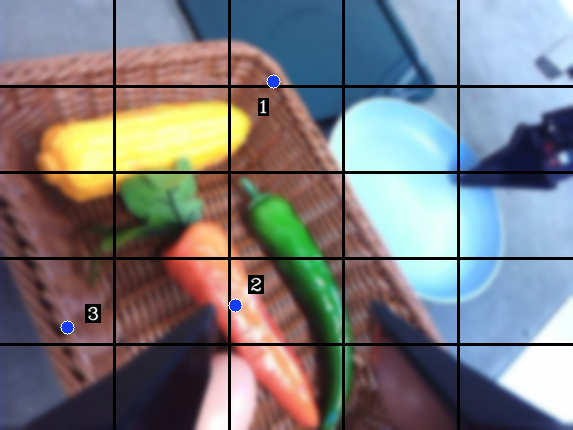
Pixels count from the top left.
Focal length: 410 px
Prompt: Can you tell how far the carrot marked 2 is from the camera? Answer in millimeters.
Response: ~236 mm

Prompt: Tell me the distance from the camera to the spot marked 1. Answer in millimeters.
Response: ~296 mm

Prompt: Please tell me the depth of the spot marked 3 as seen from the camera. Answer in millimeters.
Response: ~176 mm

